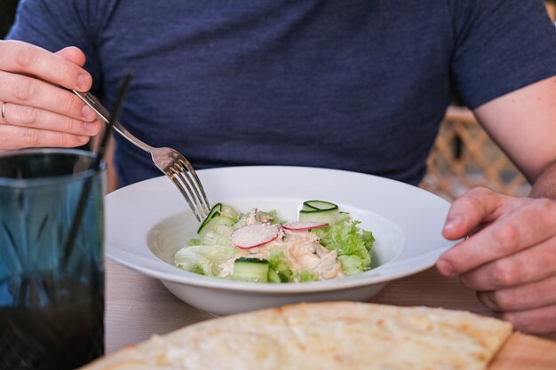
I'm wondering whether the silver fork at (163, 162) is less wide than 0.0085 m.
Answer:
No
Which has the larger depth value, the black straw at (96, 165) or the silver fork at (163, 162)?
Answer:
The silver fork
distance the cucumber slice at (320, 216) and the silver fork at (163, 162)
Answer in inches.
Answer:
5.8 in
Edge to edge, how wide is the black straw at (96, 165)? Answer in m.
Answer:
0.006 m
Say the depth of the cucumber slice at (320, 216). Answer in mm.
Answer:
768 mm
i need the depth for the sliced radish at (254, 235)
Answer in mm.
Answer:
716 mm
